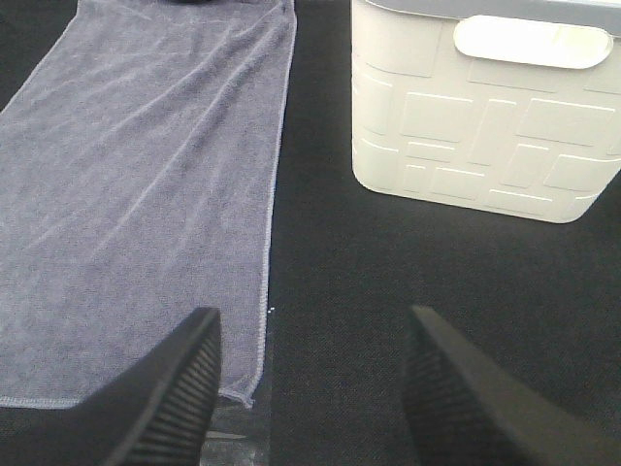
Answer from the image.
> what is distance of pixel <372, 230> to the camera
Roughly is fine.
It's about 438 mm away.
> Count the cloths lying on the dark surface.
There is one cloth on the surface.
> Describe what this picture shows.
A grayish-purple cloth is spread out on a dark surface to the left of a cream-colored plastic bin, with two dark, blurry gripper fingers at the bottom edge.
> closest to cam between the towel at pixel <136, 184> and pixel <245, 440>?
Going with pixel <245, 440>.
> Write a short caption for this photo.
Gray cloth beside a cream plastic bin
